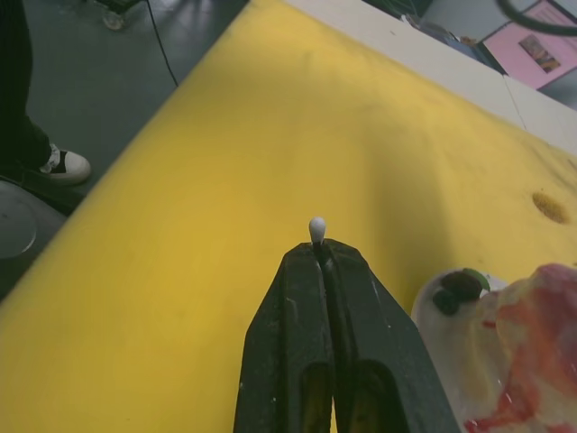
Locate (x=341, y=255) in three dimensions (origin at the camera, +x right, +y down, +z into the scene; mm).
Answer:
(12, 10, 83)

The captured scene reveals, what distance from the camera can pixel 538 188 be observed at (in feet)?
1.19

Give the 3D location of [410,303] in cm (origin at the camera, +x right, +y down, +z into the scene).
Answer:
(7.0, 5.1, 20.2)

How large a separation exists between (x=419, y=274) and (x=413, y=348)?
168mm

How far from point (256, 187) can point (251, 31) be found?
20.7cm

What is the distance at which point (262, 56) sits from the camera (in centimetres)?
31.9

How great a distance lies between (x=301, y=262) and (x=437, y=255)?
0.598 feet

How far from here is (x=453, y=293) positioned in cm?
19.6

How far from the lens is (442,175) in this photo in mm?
303

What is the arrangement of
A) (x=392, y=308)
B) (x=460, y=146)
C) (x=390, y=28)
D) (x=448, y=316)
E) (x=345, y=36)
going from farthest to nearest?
1. (x=390, y=28)
2. (x=345, y=36)
3. (x=460, y=146)
4. (x=448, y=316)
5. (x=392, y=308)

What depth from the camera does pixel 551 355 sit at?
0.448ft

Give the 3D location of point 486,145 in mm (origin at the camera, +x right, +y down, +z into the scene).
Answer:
(213, -75, 379)

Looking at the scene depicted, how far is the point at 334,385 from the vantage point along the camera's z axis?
0.06 metres

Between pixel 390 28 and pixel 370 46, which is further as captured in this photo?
pixel 390 28

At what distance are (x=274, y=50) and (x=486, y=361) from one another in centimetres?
30.0

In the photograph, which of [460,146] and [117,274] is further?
[460,146]

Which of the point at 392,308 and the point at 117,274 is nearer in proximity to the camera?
the point at 392,308

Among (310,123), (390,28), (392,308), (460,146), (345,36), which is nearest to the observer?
(392,308)

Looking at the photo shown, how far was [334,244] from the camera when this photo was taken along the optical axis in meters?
0.09

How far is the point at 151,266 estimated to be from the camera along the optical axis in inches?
6.32

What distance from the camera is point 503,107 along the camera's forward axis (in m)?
0.51

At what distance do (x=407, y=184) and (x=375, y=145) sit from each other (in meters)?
0.04

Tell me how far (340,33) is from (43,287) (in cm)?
41.0
